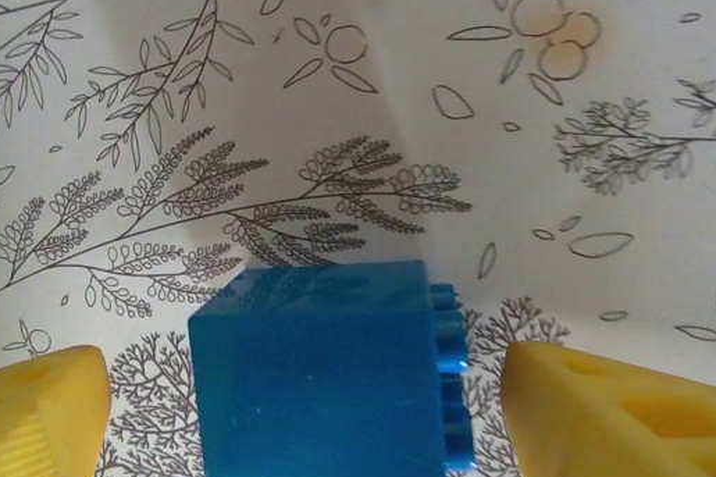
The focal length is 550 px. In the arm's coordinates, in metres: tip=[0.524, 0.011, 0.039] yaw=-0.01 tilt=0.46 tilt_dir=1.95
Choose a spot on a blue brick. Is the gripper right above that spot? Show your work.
Blue brick: pixel (323, 373)
Spot straight below the gripper: (305, 370)
Offset right in the picture ≈ 0.005 m
Offset up in the picture ≈ 0.004 m
Picture right, in the arm's axes = (cos(yaw), sin(yaw)) = (cos(-0.01), sin(-0.01)) = (1.000, -0.010)
Picture up, in the arm's axes = (-sin(yaw), cos(yaw)) = (0.010, 1.000)
Move = offset right × picture right + offset up × picture up = 0.005 × (1.000, -0.010) + 0.004 × (0.010, 1.000) = (0.005, 0.004) m
Goal = tip + move = (0.524, 0.011) + (0.005, 0.004) = (0.529, 0.015) m
Distance to move = √(0.005² + 0.004²) = 0.006 m
Lined up (within 0.02 m)? 0.006 < 0.02, so yes
